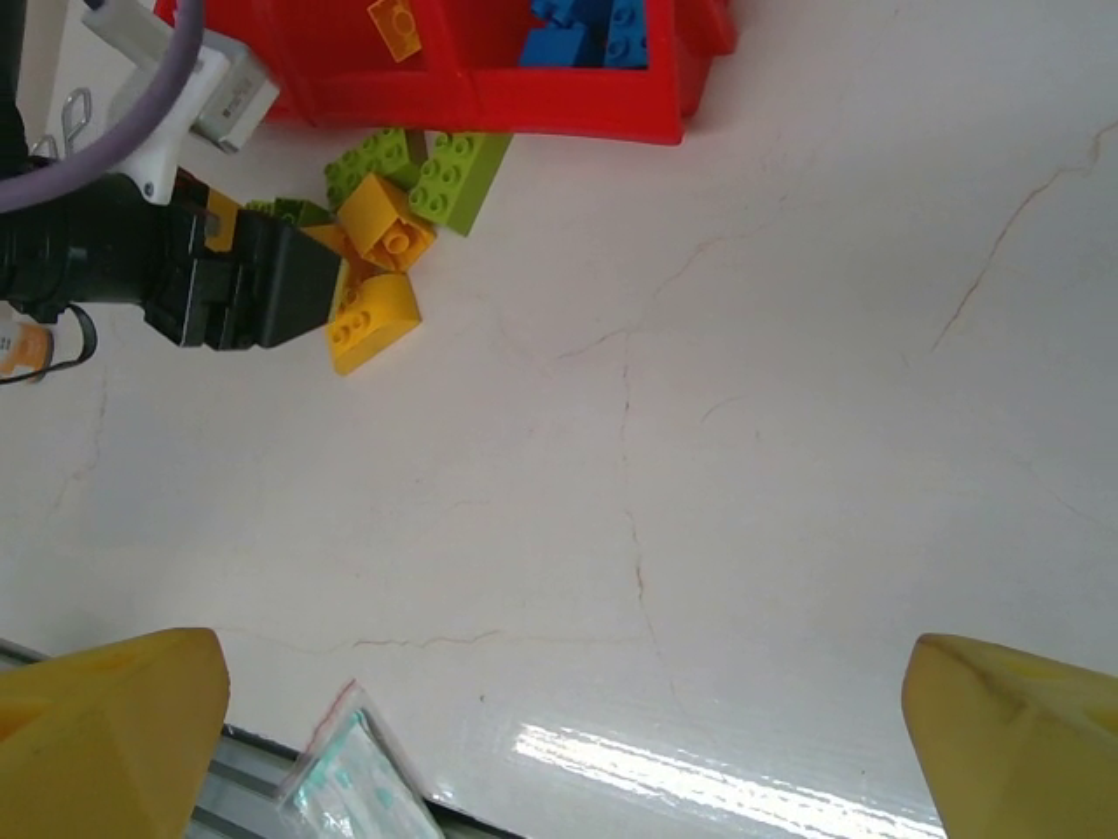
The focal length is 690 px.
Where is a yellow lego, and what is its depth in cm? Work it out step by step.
Position in the image: (390, 236)
Opposite edges: (351, 194), (416, 259)
Span in the image = √((416 - 351)² + (259 - 194)²) = 92 px
Real span ≈ 4.9 cm
Depth = focal length × real span / span in the image = 690 × 4.9 / 92 = 36.8 cm
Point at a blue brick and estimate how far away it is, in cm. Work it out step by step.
Position in the image: (549, 48)
Opposite edges: (524, 46), (600, 46)
Span in the image = 600 - 524 = 76 px
Real span ≈ 3.5 cm
Depth = focal length × real span / span in the image = 690 × 3.5 / 76 = 31.8 cm
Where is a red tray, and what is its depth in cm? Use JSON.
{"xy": [327, 56], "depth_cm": 38.7}
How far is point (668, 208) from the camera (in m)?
0.311
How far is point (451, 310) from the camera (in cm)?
36.9
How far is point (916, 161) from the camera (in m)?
0.259
